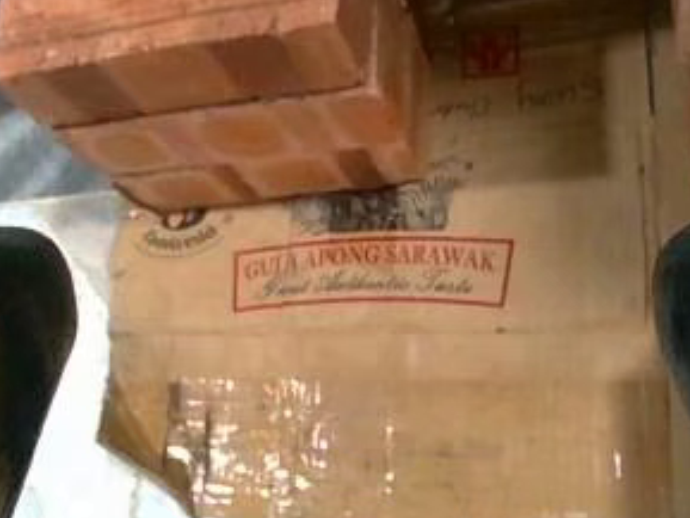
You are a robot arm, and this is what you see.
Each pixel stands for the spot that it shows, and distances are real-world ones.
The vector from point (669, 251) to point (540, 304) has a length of 495 millimetres.
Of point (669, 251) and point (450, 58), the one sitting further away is point (450, 58).
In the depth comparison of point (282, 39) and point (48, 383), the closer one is point (48, 383).
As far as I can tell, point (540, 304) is 588 millimetres from the camera.
